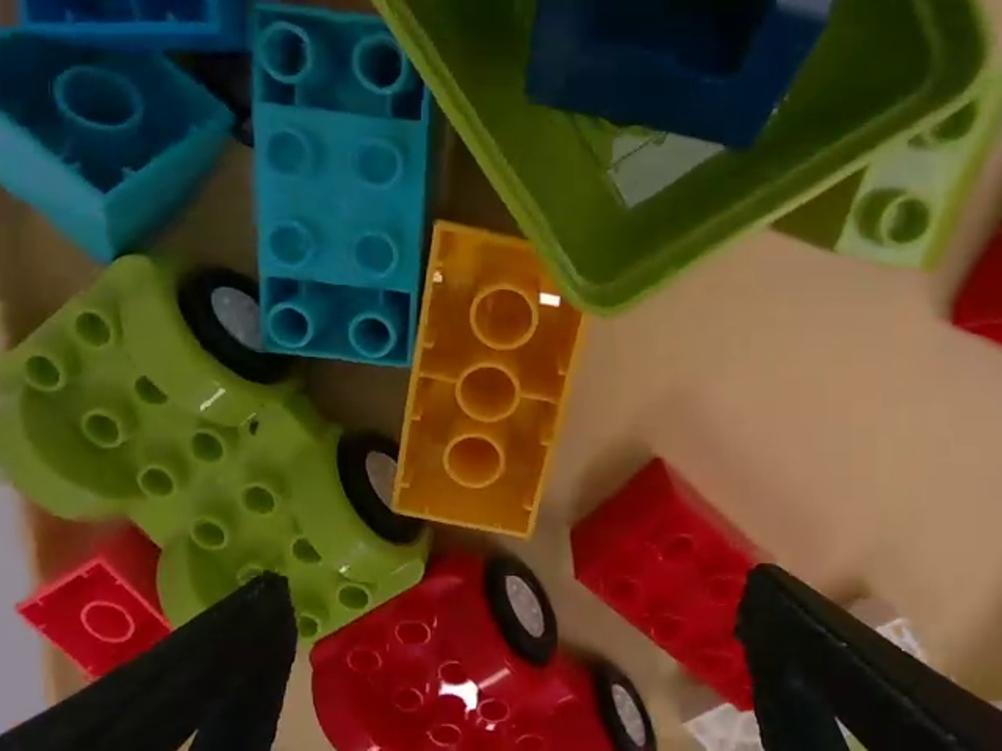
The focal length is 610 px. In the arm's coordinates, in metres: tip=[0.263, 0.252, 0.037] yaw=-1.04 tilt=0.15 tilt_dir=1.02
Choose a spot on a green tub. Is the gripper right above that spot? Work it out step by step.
Green tub: pixel (611, 266)
Spot straight below the gripper: (530, 478)
Error right in the picture ≈ 0.014 m
Error up in the picture ≈ 0.048 m
Picture right, in the arm's axes = (cos(yaw), sin(yaw)) = (cos(-1.04), sin(-1.04)) = (0.506, -0.862)
Picture up, in the arm's axes = (-sin(yaw), cos(yaw)) = (0.862, 0.506)
Move = error right × picture right + error up × picture up = 0.014 × (0.506, -0.862) + 0.048 × (0.862, 0.506) = (0.048, 0.012) m
Target = tip + move = (0.263, 0.252) + (0.048, 0.012) = (0.311, 0.264) m
Length of the move = √(0.048² + 0.012²) = 0.049 m
Lined up (within 0.02 m)? 0.049 ≥ 0.02, so no
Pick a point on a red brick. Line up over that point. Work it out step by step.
Red brick: pixel (667, 576)
Spot straight below the gripper: (530, 478)
Error right in the picture ≈ 0.033 m
Error up in the picture ≈ -0.030 m
Picture right, in the arm's axes = (cos(yaw), sin(yaw)) = (cos(-1.04), sin(-1.04)) = (0.506, -0.862)
Picture up, in the arm's axes = (-sin(yaw), cos(yaw)) = (0.862, 0.506)
Move = error right × picture right + error up × picture up = 0.033 × (0.506, -0.862) + (-0.030) × (0.862, 0.506) = (-0.009, -0.044) m
Target = tip + move = (0.263, 0.252) + (-0.009, -0.044) = (0.254, 0.208) m
Length of the move = √((-0.009)² + (-0.044)²) = 0.045 m
Lined up before the move (within 0.02 m)? 0.045 ≥ 0.02, so no
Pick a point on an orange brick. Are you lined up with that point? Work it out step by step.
Orange brick: pixel (487, 380)
Spot straight below the gripper: (530, 478)
Error right in the picture ≈ -0.010 m
Error up in the picture ≈ 0.021 m
Picture right, in the arm's axes = (cos(yaw), sin(yaw)) = (cos(-1.04), sin(-1.04)) = (0.506, -0.862)
Picture up, in the arm's axes = (-sin(yaw), cos(yaw)) = (0.862, 0.506)
Move = error right × picture right + error up × picture up = -0.010 × (0.506, -0.862) + 0.021 × (0.862, 0.506) = (0.013, 0.019) m
Target = tip + move = (0.263, 0.252) + (0.013, 0.019) = (0.276, 0.271) m
Length of the move = √(0.013² + 0.019²) = 0.023 m
Lined up (within 0.02 m)? 0.023 ≥ 0.02, so no
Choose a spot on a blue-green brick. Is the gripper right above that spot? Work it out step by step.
Blue-green brick: pixel (340, 188)
Spot straight below the gripper: (530, 478)
Error right in the picture ≈ -0.036 m
Error up in the picture ≈ 0.062 m
Picture right, in the arm's axes = (cos(yaw), sin(yaw)) = (cos(-1.04), sin(-1.04)) = (0.506, -0.862)
Picture up, in the arm's axes = (-sin(yaw), cos(yaw)) = (0.862, 0.506)
Move = error right × picture right + error up × picture up = -0.036 × (0.506, -0.862) + 0.062 × (0.862, 0.506) = (0.035, 0.062) m
Target = tip + move = (0.263, 0.252) + (0.035, 0.062) = (0.298, 0.314) m
Length of the move = √(0.035² + 0.062²) = 0.071 m
Lined up (within 0.02 m)? 0.071 ≥ 0.02, so no
